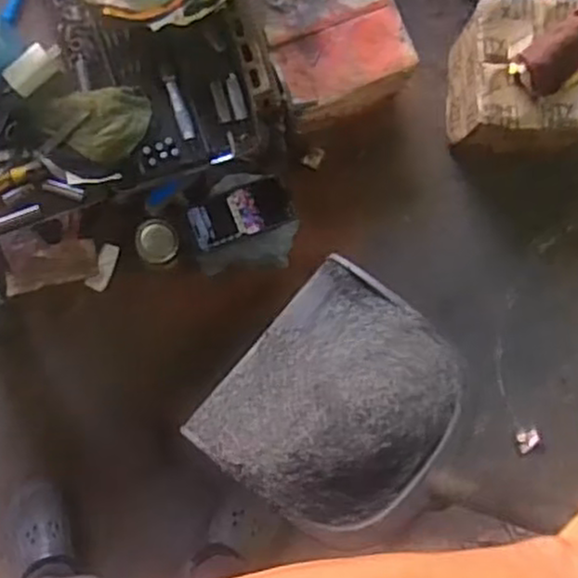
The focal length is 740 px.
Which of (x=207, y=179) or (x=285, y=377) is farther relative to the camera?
(x=207, y=179)

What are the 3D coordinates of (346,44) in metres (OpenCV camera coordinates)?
(0.088, -0.388, 1.182)

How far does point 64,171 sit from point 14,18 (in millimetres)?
212

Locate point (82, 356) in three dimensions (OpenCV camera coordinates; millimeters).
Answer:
(-359, 117, 1254)

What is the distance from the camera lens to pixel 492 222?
1.377 m

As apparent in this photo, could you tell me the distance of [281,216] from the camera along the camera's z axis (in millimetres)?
1136

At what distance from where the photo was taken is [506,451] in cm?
130.4

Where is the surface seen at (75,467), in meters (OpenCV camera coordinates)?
(-0.360, 0.302, 1.220)

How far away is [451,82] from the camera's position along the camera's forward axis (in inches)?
53.20

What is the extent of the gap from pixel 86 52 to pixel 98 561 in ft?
2.585

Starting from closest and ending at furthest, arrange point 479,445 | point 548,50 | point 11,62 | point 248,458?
point 248,458 → point 11,62 → point 548,50 → point 479,445

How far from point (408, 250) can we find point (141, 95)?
22.55 inches

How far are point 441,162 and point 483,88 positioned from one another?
168 mm

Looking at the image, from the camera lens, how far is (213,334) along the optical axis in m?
1.260

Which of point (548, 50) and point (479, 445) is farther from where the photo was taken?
point (479, 445)

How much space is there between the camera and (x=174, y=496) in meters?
1.214

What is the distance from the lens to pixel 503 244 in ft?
4.519

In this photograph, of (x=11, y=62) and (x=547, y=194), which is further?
(x=547, y=194)

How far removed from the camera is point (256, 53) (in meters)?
0.992

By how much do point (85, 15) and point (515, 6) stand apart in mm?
699

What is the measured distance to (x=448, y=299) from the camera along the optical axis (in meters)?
1.300

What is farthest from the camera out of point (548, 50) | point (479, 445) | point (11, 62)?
point (479, 445)

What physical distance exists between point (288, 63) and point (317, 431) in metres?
0.655
